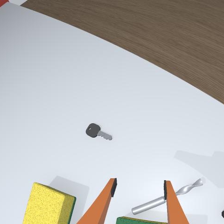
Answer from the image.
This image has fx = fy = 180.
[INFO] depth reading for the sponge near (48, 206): 21.9 cm
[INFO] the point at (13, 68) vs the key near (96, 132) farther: The point at (13, 68)
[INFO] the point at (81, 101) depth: 34.1 cm
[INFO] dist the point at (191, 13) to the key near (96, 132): 185.5 cm
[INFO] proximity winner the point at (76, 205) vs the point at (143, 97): The point at (76, 205)
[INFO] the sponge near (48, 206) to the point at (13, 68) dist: 42.1 cm
